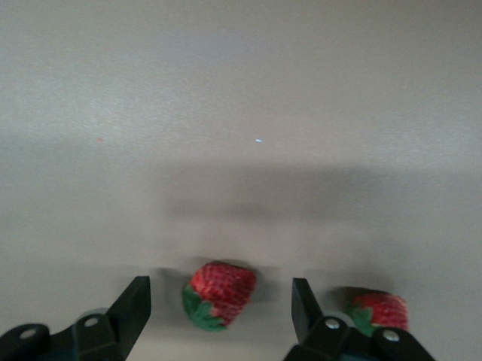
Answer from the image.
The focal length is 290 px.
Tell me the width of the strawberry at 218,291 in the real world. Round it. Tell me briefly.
The true width of the strawberry at 218,291 is 3 centimeters.

